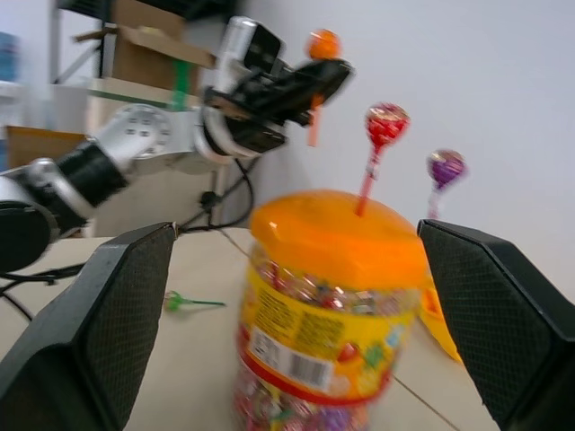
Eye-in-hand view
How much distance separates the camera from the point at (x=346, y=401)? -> 25.7 centimetres.
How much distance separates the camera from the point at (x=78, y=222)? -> 30.2 centimetres.
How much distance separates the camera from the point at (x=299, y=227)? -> 26.5 centimetres.
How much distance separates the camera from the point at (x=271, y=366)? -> 27.1 centimetres.
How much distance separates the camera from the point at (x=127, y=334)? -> 6.9 centimetres.
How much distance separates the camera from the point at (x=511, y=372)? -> 6.4 centimetres.
